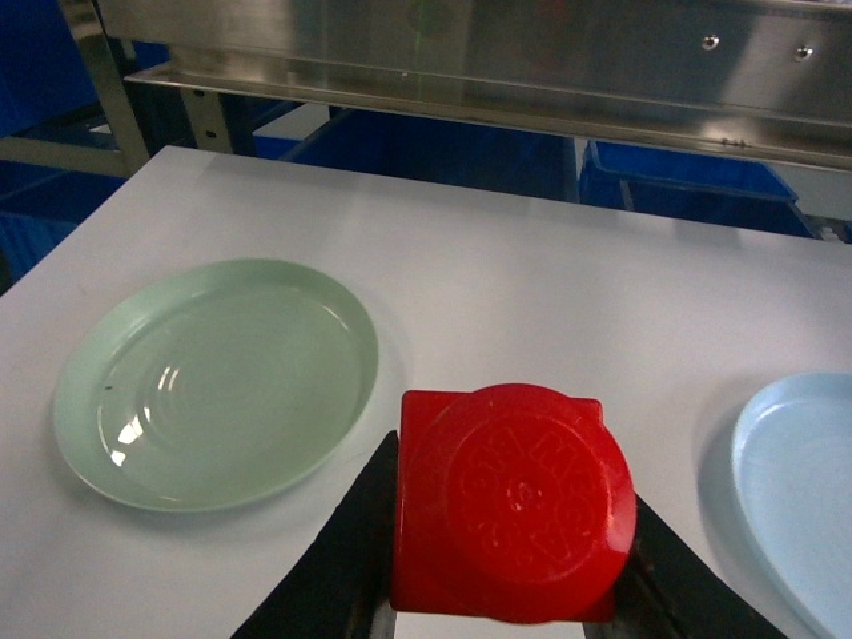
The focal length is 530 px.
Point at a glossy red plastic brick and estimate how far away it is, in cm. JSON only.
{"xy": [513, 503], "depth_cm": 6.7}
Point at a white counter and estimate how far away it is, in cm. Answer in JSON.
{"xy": [533, 266], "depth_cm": 42.1}
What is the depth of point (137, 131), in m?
0.604
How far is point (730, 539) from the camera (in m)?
0.276
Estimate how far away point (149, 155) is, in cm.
62.7
